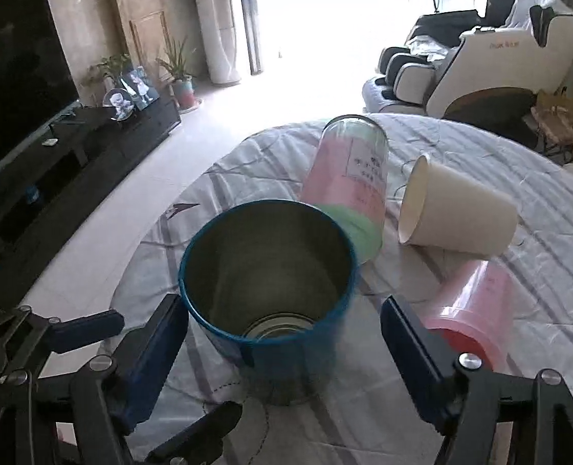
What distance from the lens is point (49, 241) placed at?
1106 millimetres

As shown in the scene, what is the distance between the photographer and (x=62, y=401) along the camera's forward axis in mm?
59

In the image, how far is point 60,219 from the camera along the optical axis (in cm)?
115.2

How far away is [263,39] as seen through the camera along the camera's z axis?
228.2cm

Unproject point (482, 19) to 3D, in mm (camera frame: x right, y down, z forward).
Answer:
(1273, -1348, 1385)

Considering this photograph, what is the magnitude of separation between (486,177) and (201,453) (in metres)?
0.348

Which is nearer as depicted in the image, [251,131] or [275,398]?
[275,398]

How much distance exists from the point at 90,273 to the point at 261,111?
1.402 m

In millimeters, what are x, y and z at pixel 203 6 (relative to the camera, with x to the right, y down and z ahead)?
(-624, -1690, 1870)

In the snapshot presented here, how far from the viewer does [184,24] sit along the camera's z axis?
1952 millimetres

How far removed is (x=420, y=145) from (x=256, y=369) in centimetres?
32.1

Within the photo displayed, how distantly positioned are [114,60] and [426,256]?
196.1 cm

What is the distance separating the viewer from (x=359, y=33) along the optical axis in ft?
7.943

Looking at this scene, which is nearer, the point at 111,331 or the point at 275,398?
the point at 275,398

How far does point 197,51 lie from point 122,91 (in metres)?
1.056

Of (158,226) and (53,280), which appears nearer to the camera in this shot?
(158,226)

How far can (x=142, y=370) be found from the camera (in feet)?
0.243

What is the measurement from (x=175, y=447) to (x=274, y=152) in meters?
0.296

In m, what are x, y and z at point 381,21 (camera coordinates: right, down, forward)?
(0.786, -1.713, 2.078)

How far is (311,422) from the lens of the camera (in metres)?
0.158

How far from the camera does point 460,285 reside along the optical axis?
0.159 meters

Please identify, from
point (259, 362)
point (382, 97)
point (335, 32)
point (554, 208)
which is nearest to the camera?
point (259, 362)

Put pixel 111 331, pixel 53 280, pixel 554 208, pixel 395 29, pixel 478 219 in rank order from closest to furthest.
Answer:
pixel 111 331 → pixel 478 219 → pixel 554 208 → pixel 53 280 → pixel 395 29
